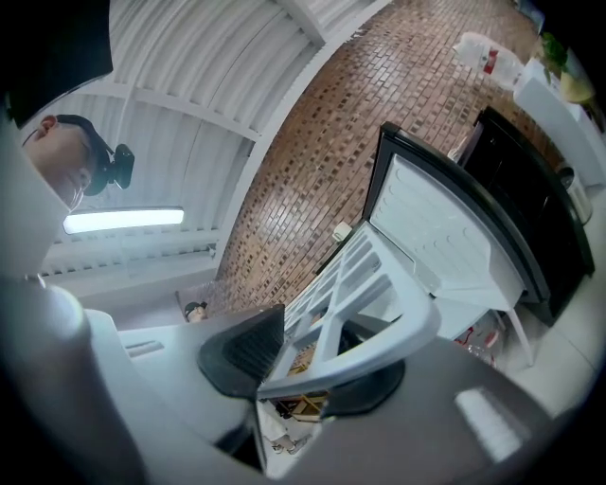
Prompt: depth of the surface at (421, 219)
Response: 0.28 metres

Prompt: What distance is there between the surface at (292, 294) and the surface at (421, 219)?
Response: 1.24 metres

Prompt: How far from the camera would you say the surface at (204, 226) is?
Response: 1.89 metres

